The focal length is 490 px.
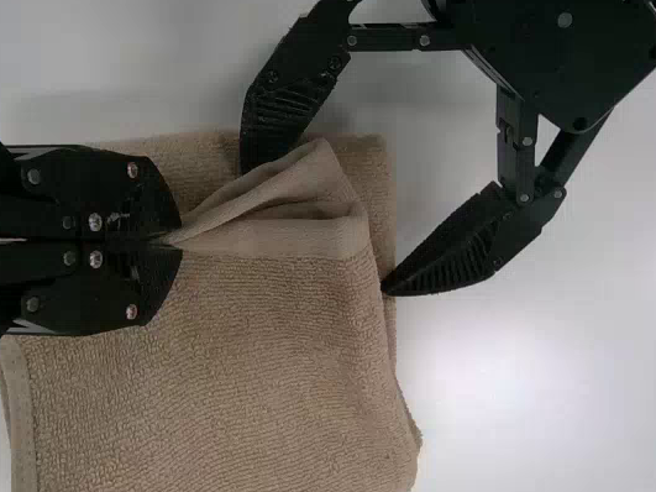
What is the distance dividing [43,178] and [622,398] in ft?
1.382

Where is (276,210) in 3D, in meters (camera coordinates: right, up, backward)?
(-0.022, 0.015, -0.208)

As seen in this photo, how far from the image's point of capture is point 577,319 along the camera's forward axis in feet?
1.117

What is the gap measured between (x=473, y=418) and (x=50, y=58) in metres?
0.320

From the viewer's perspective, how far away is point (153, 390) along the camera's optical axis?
0.712 ft

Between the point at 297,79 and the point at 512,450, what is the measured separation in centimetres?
30.5

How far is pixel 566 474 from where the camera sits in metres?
0.378

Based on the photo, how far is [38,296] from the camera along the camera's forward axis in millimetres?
117

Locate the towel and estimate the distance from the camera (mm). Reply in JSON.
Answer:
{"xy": [226, 377], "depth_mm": 225}

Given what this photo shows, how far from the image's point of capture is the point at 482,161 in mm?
281

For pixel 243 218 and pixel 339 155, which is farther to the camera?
pixel 339 155

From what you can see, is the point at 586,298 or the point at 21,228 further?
the point at 586,298

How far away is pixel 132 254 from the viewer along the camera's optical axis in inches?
5.78

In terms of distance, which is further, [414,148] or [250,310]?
[414,148]

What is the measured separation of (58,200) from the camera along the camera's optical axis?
0.390ft

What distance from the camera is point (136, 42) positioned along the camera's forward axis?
0.214 metres

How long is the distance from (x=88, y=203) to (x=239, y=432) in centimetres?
14.2

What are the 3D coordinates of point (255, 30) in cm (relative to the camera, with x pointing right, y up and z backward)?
(-3.4, 10.1, -22.6)
